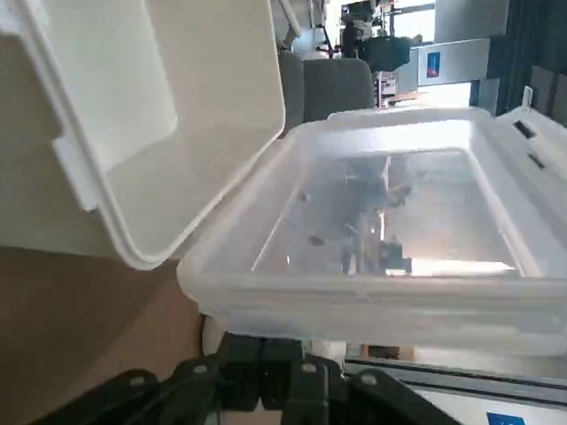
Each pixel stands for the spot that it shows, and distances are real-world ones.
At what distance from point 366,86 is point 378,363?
88.5cm

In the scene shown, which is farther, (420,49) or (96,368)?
(420,49)

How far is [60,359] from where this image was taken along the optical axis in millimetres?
216

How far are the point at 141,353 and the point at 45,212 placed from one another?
0.196m

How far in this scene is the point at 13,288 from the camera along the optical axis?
19.0 cm

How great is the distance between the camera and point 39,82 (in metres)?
0.097

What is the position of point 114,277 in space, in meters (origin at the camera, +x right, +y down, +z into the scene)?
(-0.124, 0.048, 0.259)

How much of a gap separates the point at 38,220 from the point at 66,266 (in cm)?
10.1

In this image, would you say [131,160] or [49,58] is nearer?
[49,58]

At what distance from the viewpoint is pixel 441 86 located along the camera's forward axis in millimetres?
5405

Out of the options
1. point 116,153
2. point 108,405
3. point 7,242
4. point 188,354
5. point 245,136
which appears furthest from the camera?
point 188,354

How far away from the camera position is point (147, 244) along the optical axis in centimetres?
14.6

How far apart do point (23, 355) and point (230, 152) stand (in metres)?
0.174

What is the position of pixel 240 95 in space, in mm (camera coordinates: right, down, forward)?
(-37, -102, 307)

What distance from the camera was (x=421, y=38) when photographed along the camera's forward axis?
4.921m

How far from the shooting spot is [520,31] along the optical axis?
4.885 meters

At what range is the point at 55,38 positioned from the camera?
8.35 inches

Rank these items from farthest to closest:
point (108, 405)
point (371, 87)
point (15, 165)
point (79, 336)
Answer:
1. point (371, 87)
2. point (79, 336)
3. point (15, 165)
4. point (108, 405)

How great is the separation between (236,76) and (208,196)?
15.2cm

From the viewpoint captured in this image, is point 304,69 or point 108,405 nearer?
point 108,405

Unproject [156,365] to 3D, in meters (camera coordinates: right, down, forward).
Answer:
(-0.110, 0.132, 0.302)

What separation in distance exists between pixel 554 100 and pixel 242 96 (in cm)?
575.9

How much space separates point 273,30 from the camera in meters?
0.280
